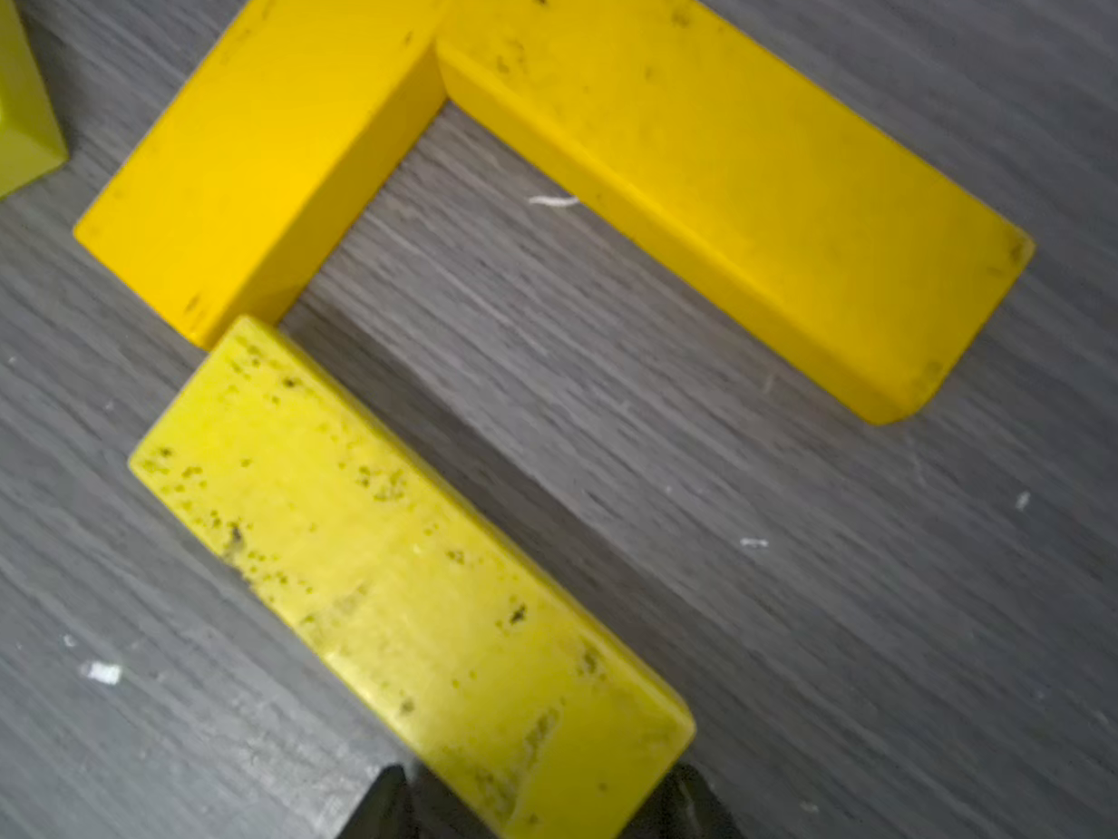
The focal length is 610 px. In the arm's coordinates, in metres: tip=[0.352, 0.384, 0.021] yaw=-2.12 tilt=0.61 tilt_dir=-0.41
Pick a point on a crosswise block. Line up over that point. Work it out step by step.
Crosswise block: at (474, 1)
Going straight down, the gripper lands at: (557, 793)
Offset right in the picture ~ -0.012 m
Offset up in the picture ~ 0.115 m
Picture right, in the arm's axes = (cos(yaw), sin(yaw)) = (cos(-2.12), sin(-2.12)) = (-0.522, -0.853)
Picture up, in the arm's axes = (-sin(yaw), cos(yaw)) = (0.853, -0.522)
Move = offset right * picture right + offset up * picture up = -0.012 * (-0.522, -0.853) + 0.115 * (0.853, -0.522) = (0.104, -0.050) m
Goal = tip + move = (0.352, 0.384) + (0.104, -0.050) = (0.456, 0.334) m
Length of the move = sqrt(0.104**2 + (-0.050)**2) = 0.115 m
Lined up to begin with (within 0.02 m)? 0.115 >= 0.02, so no
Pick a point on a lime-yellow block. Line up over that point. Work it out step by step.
Lime-yellow block: at (517, 697)
Going straight down, the gripper lands at: (557, 793)
Offset right in the picture ~ -0.004 m
Offset up in the picture ~ 0.016 m
Picture right, in the arm's axes = (cos(yaw), sin(yaw)) = (cos(-2.12), sin(-2.12)) = (-0.522, -0.853)
Picture up, in the arm's axes = (-sin(yaw), cos(yaw)) = (0.853, -0.522)
Move = offset right * picture right + offset up * picture up = -0.004 * (-0.522, -0.853) + 0.016 * (0.853, -0.522) = (0.016, -0.005) m
Goal = tip + move = (0.352, 0.384) + (0.016, -0.005) = (0.368, 0.379) m
Length of the move = sqrt(0.016**2 + (-0.005)**2) = 0.017 m
Lined up to begin with (within 0.02 m)? 0.017 < 0.02, so yes
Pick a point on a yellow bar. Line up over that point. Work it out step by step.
Yellow bar: at (311, 99)
Going straight down, the gripper lands at: (557, 793)
Offset right in the picture ~ -0.037 m
Offset up in the picture ~ 0.101 m
Picture right, in the arm's axes = (cos(yaw), sin(yaw)) = (cos(-2.12), sin(-2.12)) = (-0.522, -0.853)
Picture up, in the arm's axes = (-sin(yaw), cos(yaw)) = (0.853, -0.522)
Move = offset right * picture right + offset up * picture up = -0.037 * (-0.522, -0.853) + 0.101 * (0.853, -0.522) = (0.105, -0.021) m
Goal = tip + move = (0.352, 0.384) + (0.105, -0.021) = (0.457, 0.363) m
Length of the move = sqrt(0.105**2 + (-0.021)**2) = 0.107 m
Lined up to begin with (within 0.02 m)? 0.107 >= 0.02, so no
